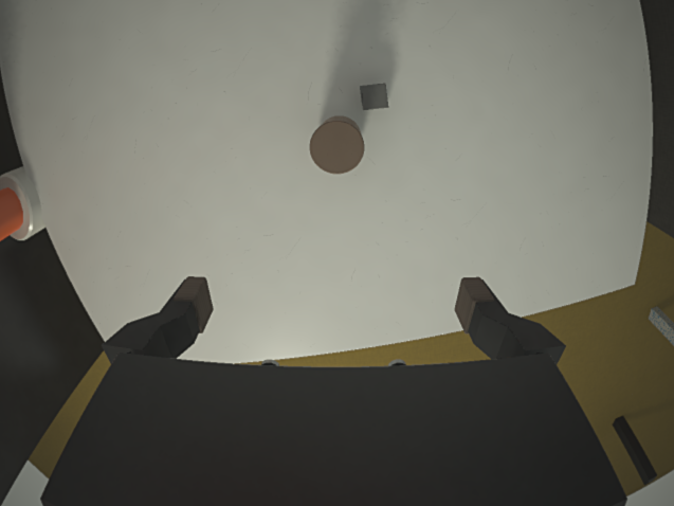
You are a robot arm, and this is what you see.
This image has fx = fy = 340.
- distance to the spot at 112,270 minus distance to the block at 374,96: 0.100 m
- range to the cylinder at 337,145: 0.221 m
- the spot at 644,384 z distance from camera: 1.397 m
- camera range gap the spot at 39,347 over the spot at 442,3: 0.133 m
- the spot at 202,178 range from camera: 0.296 m
